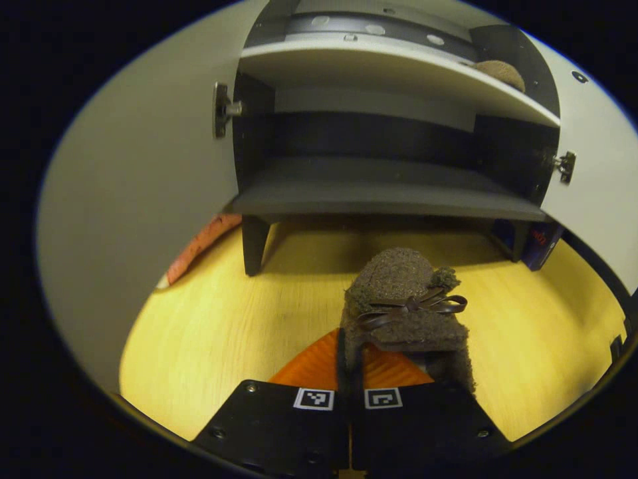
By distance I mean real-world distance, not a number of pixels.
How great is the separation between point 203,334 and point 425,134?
0.520m

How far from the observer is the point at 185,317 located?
206 mm

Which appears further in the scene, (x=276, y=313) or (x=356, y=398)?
(x=276, y=313)

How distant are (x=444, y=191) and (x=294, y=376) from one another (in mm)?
243

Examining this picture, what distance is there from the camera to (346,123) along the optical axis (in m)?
0.344

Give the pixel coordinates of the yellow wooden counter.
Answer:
(222, 333)

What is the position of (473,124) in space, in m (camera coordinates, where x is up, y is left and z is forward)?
(0.300, -0.329, 0.311)

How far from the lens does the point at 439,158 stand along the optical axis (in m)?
0.372

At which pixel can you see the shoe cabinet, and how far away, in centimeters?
(389,120), 33.2 centimeters

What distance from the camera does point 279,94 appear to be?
0.999 feet

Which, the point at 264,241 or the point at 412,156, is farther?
the point at 412,156

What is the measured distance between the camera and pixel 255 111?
0.715 feet

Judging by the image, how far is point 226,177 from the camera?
0.172 m

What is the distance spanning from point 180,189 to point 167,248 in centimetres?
4.1

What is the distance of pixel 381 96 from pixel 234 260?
1.341 ft

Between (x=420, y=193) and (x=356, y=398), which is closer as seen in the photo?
(x=356, y=398)

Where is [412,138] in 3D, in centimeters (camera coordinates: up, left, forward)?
(23.5, -17.9, 35.2)

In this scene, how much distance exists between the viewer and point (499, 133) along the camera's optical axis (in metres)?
0.248

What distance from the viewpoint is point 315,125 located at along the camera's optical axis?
34.8cm

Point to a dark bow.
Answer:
(405, 306)
